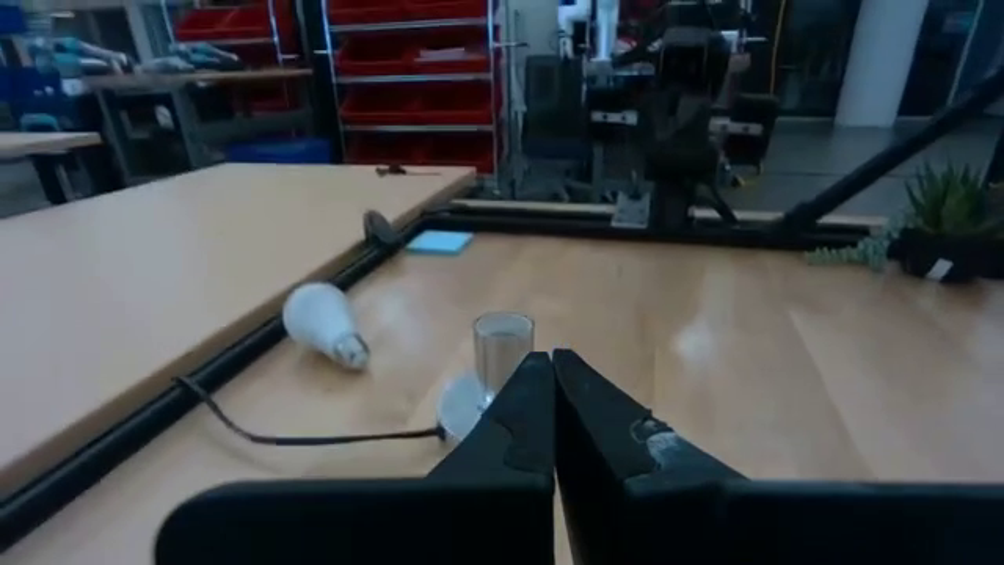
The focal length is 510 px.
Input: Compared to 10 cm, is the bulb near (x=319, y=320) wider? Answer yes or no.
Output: no
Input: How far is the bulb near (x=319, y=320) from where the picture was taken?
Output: I'd estimate 42.5 cm.
